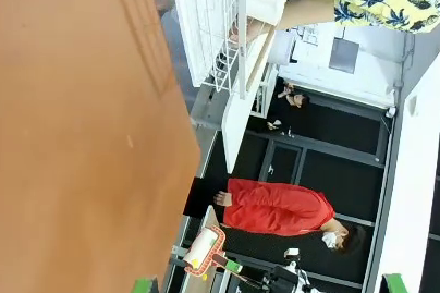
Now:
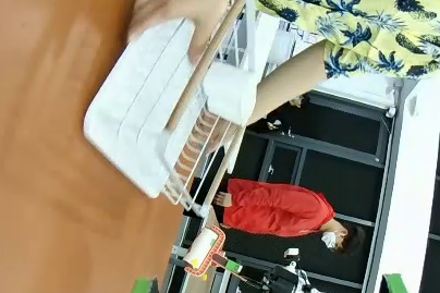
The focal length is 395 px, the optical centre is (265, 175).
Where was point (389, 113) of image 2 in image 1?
[389, 113]
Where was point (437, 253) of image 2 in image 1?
[437, 253]
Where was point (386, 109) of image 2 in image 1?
[386, 109]
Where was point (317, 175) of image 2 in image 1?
[317, 175]
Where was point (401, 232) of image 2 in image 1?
[401, 232]
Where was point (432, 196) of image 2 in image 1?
[432, 196]
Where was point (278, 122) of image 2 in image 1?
[278, 122]
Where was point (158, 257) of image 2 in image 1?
[158, 257]
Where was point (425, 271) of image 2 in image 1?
[425, 271]
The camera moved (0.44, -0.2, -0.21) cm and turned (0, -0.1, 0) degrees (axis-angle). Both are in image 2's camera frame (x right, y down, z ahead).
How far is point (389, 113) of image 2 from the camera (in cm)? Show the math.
Same point in image 1: (389, 113)
Lens distortion: too large to triangulate
Depth ≈ 398.8 cm
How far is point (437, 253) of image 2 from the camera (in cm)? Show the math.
Same point in image 1: (437, 253)
Lens distortion: too large to triangulate
Depth ≈ 354.1 cm
